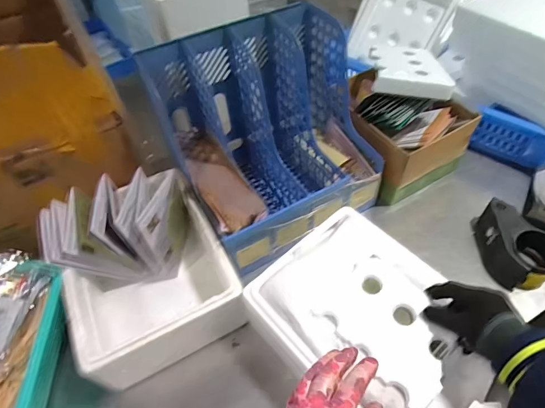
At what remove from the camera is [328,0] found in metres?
1.30

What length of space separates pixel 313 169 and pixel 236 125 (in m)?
0.19

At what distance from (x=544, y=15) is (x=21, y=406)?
117.1 centimetres

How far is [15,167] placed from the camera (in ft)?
1.86

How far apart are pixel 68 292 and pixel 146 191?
18.8 cm

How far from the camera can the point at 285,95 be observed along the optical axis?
70.1 cm

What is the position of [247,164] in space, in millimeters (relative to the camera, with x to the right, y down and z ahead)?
(-54, -88, 816)

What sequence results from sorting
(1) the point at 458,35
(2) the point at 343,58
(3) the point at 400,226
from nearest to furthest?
(2) the point at 343,58 < (3) the point at 400,226 < (1) the point at 458,35

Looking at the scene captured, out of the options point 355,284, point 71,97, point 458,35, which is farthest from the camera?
point 458,35

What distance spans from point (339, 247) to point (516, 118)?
0.53 m

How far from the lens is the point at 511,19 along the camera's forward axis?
82.6 cm

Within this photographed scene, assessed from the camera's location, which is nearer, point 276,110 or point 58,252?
point 58,252

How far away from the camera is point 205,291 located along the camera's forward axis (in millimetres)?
641

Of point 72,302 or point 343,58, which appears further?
point 343,58

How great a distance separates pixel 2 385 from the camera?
1.658 feet

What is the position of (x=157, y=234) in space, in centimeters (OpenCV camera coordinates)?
(-18.4, 4.9, 59.1)

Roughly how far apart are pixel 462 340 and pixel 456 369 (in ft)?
0.12

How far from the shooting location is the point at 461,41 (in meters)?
0.83

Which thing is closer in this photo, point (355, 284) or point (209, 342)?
point (355, 284)

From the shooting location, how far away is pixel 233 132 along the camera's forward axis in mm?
775

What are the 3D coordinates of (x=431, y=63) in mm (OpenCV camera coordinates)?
(303, -267, 683)

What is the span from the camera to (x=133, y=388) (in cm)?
54.2
